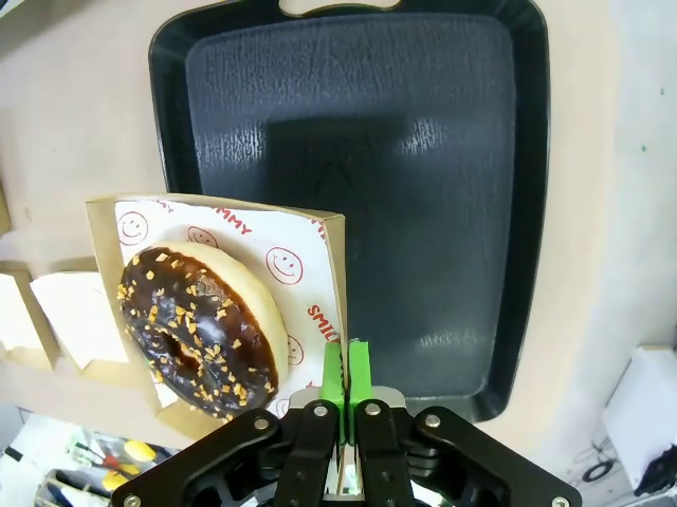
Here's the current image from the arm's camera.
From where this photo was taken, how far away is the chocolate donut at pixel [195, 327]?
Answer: 13.6 cm
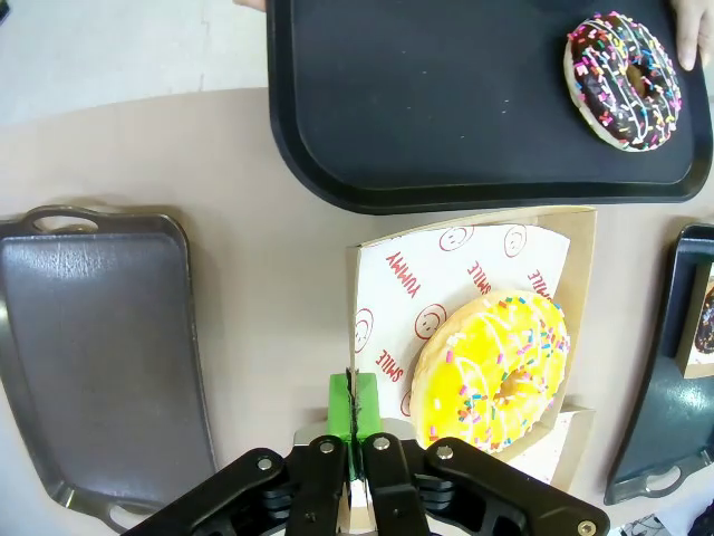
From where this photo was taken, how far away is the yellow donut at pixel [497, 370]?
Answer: 16.4 cm
